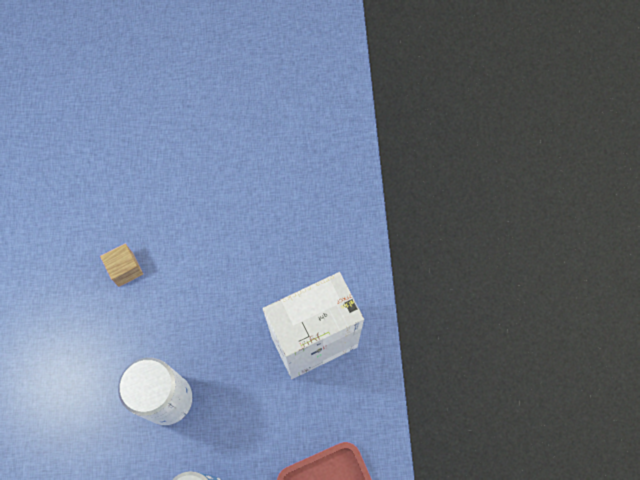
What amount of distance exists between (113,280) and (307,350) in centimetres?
30.5

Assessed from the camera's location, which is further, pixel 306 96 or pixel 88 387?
pixel 306 96

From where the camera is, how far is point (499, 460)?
61.32 inches

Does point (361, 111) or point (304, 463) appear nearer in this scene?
point (304, 463)

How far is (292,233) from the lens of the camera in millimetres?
1007

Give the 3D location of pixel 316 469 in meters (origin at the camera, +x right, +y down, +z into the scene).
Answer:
(-0.004, 0.288, 0.896)

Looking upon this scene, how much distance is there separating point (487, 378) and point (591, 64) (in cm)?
89.8

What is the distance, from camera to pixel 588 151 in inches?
71.33

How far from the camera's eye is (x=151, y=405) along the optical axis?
2.648 ft

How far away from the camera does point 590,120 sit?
6.044 feet

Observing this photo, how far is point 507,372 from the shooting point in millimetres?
1623

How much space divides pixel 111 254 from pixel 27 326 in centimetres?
15.1

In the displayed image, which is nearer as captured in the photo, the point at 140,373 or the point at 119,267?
the point at 140,373

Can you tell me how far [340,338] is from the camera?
84.0 cm

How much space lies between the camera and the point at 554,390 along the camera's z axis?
1608mm

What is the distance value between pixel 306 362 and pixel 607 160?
1239mm

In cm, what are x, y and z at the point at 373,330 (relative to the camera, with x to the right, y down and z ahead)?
(7.2, 12.2, 96.0)
